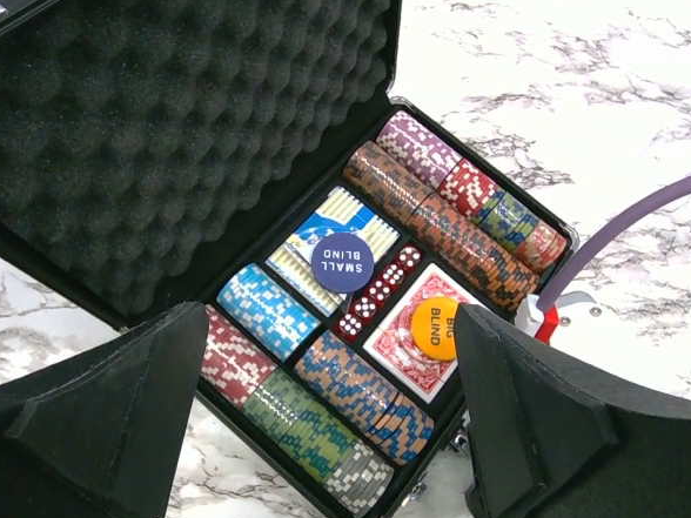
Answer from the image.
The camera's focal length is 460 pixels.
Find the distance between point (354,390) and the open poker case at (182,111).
203 mm.
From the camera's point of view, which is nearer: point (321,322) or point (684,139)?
Point (321,322).
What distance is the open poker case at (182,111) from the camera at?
243 mm.
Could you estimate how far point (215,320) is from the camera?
320 mm.
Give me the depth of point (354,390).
313 mm.
